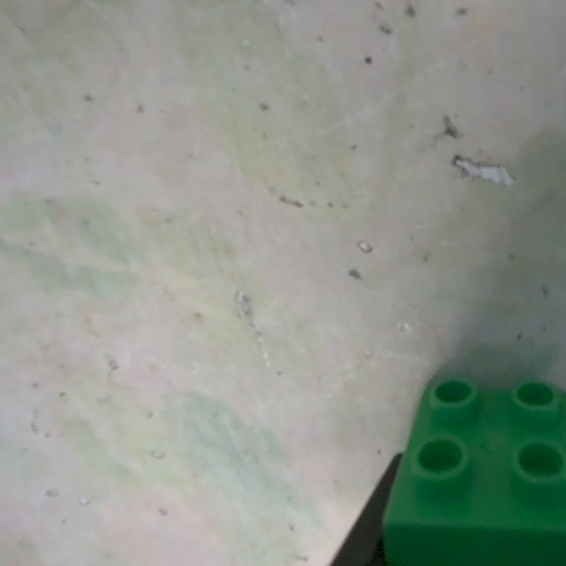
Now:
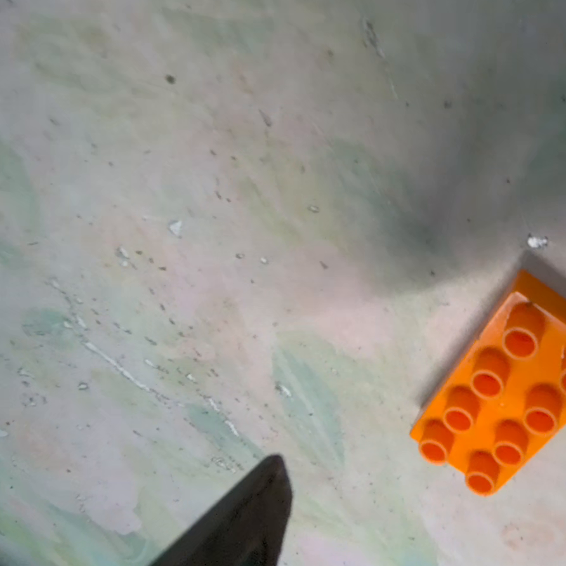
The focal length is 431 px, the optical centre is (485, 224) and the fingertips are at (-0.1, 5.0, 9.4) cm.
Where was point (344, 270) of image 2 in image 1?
[187, 518]
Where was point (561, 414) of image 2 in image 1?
out of view
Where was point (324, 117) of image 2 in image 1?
[183, 371]
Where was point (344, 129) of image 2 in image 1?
[206, 385]
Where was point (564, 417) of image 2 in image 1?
out of view
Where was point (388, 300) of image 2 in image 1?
[237, 551]
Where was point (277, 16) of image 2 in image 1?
[141, 273]
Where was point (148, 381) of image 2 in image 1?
out of view
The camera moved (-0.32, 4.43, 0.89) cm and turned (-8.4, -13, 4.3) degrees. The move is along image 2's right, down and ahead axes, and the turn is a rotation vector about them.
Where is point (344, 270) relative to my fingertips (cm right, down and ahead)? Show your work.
Match in image 1: (187, 518)
Lens distortion: small
Without the rotation = (187, 518) rotated by (8.4, 13, -4.3) degrees = (346, 422)
Disparity in y = 422 - 270 = 152 px
Pixels from centre = 422 - 224 = 198 px
Depth = (focal length × move down - pixels from centre × move ahead) / disparity = (431 × 4.43 - 198 × 0.89) / 152 = (1909.33 - 176.22) / 152 = 1733.11 / 152 = 11.4 cm
Right of the camera = (x - centre x) × depth / focal length = (344 - 485) × 11.4 / 431 = -3.7 cm
Down from the camera = (y - centre y) × depth / focal length = (270 - 224) × 11.4 / 431 = 1.2 cm
From the fingertips = (right, down, depth) - fingertips = (-3.7, 1.2, 11.4) - (-0.1, 5.0, 9.4) = (-3.6, -3.8, 2.0) cm
Between the fingers? no
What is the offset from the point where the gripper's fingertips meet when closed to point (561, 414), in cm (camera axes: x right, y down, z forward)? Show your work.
Match in image 1: out of view, so can't triangulate
Depth by eye ≈ 11.0 cm
Right of the camera ≈ 1.9 cm
Down from the camera ≈ 4.5 cm
From the fingertips = (right, down, depth) - fingertips = (1.9, 4.5, 11.0) - (-0.1, 5.0, 9.4) = (2.0, -0.5, 1.6) cm
Between the fingers? no
